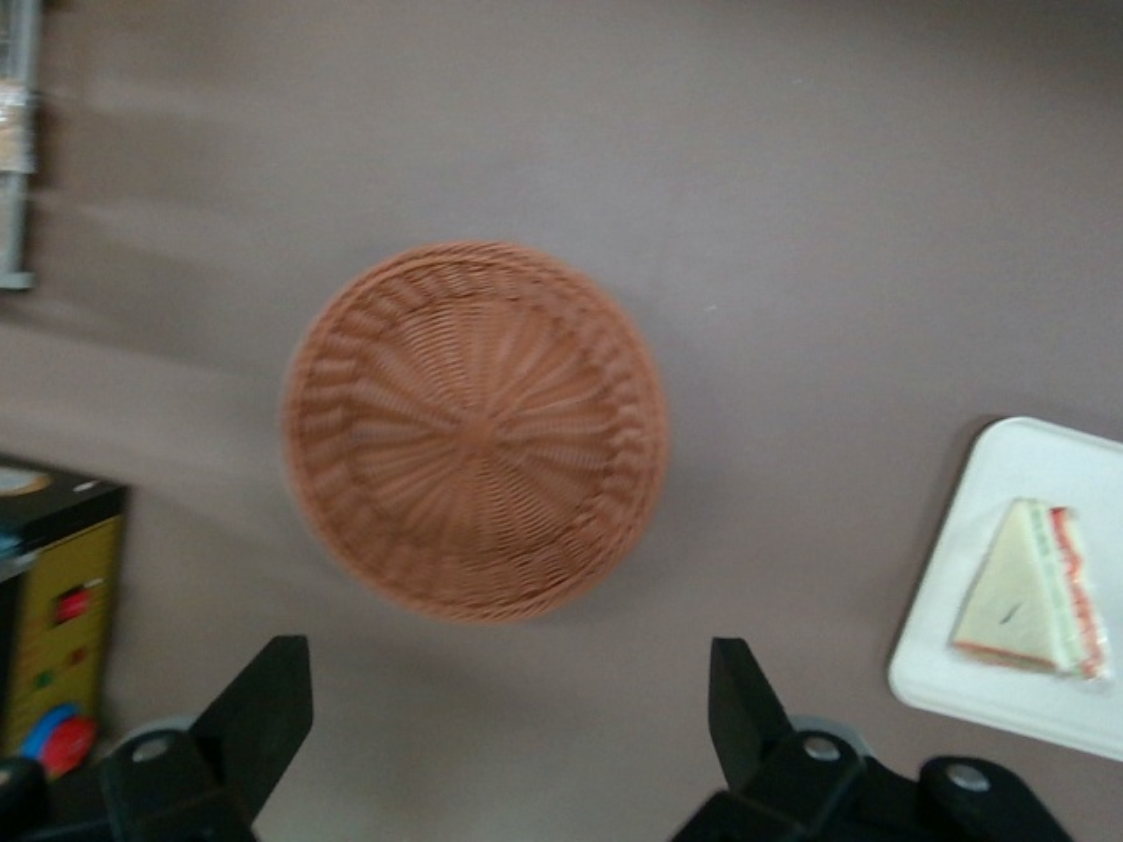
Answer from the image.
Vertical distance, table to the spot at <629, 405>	0.033 meters.
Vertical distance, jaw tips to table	0.410 meters.
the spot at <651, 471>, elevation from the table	0.055 meters.
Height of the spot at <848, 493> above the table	0.000 meters.
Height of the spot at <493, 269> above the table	0.044 meters.
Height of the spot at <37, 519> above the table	0.103 meters.
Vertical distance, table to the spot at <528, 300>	0.020 meters.
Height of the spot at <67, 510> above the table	0.074 meters.
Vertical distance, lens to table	0.562 meters.
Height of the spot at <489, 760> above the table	0.000 meters.
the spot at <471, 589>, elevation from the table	0.037 meters.
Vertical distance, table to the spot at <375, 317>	0.031 meters.
